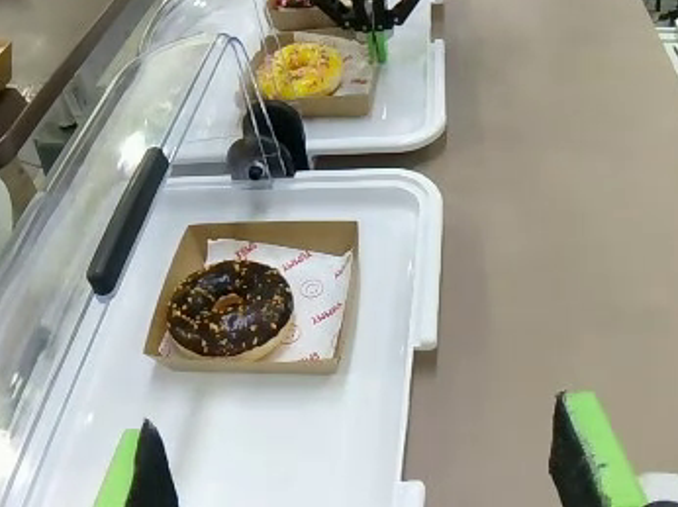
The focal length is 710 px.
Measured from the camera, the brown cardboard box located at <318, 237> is 22.0 inches away.
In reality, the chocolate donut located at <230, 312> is 3.6 inches wide.
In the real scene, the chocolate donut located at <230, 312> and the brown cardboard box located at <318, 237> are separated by 3.9 inches, point to point.
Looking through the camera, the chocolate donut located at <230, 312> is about 19.9 inches away.
